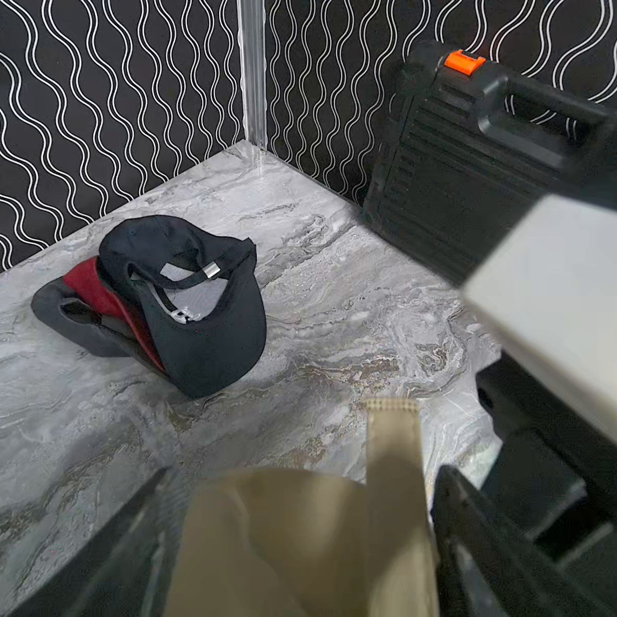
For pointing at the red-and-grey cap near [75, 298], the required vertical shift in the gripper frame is down.
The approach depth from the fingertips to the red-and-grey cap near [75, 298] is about 0.305 meters.
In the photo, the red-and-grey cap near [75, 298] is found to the left of the gripper.
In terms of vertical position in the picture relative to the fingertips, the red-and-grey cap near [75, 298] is further up.
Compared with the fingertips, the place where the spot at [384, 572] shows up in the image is lower.
